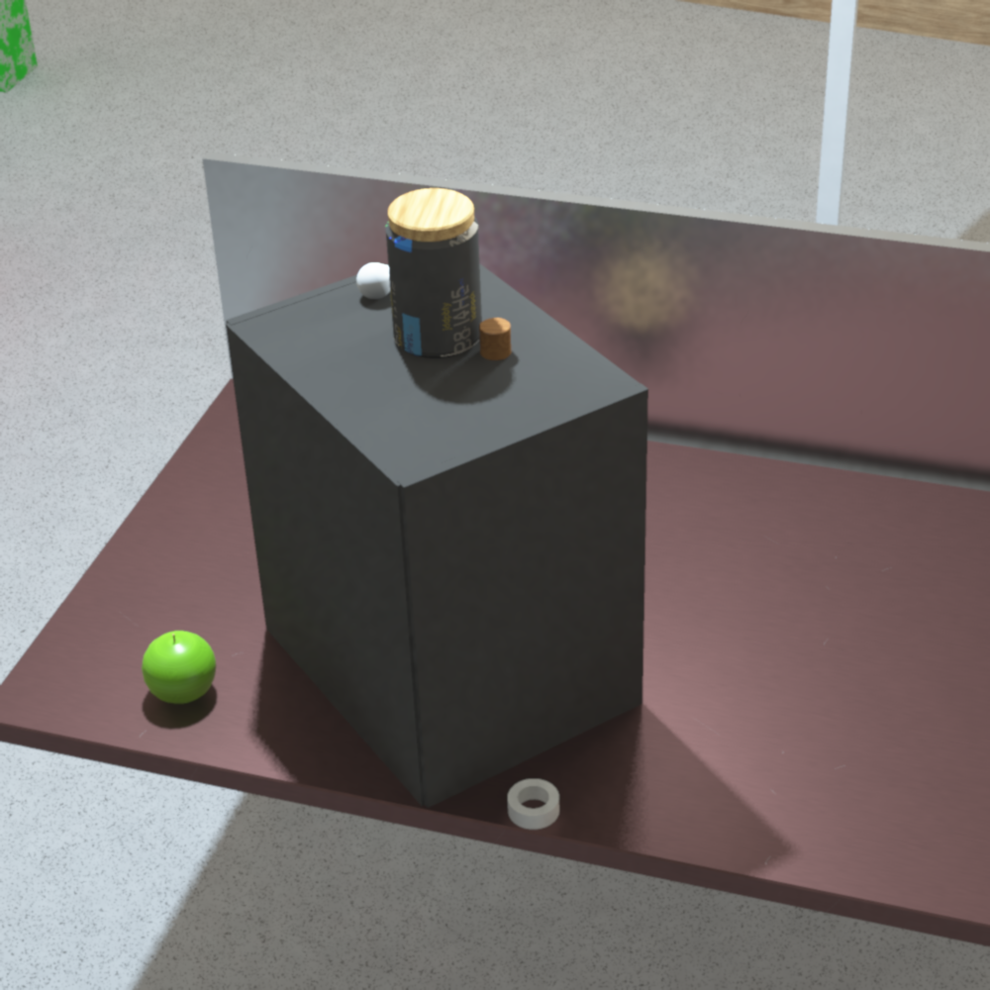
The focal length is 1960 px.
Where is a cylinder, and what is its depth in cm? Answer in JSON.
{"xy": [495, 339], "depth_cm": 190.0}
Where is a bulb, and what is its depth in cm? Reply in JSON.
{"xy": [373, 280], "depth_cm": 199.1}
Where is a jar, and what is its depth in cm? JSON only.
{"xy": [434, 272], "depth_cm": 185.8}
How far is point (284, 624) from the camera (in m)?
2.165
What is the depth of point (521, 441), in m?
1.805
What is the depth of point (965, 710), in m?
2.083
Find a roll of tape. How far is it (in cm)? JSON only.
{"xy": [538, 814], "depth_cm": 195.5}
